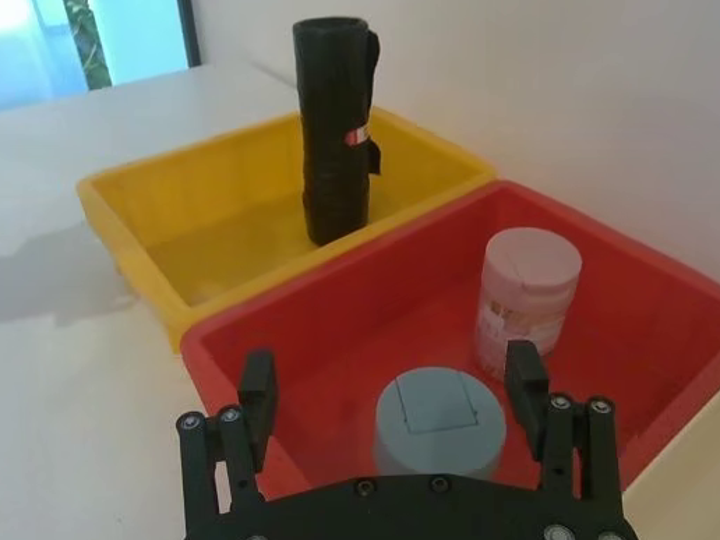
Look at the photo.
**In terms of depth, which comes first from the camera: the yellow bin at pixel (173, 198) or the blue-lidded jar at pixel (440, 420)?**
blue-lidded jar

**Quick one: depth of the surface at (504, 36)? Use cm.**
38.9

**Tell me how far into the scene the surface at (533, 362) sits, measured from the camera. Use cm.**
16.5

